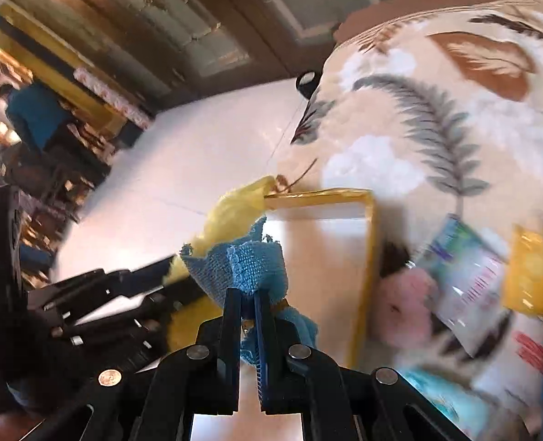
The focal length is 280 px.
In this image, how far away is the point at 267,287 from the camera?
125 millimetres

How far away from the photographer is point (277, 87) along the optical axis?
51.30 inches

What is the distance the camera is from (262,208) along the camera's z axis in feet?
0.85

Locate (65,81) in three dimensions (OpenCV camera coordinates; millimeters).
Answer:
(-1762, -1256, 1760)

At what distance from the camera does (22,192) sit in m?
1.99

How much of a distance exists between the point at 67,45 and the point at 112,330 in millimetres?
2734

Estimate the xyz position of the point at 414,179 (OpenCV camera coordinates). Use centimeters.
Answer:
(12.9, -3.7, 22.9)

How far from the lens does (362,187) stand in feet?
0.84

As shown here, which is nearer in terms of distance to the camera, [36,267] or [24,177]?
[24,177]

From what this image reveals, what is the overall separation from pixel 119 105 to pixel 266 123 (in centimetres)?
167.7

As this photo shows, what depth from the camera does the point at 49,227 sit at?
2415mm

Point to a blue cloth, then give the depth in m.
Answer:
[243, 263], 0.126 m

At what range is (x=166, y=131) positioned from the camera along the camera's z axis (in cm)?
193.6

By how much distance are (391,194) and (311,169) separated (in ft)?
0.32

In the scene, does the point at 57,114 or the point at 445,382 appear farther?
the point at 57,114

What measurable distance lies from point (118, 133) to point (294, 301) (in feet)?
8.65

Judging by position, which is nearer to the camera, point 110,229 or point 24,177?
point 110,229

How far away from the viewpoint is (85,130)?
2.34 meters
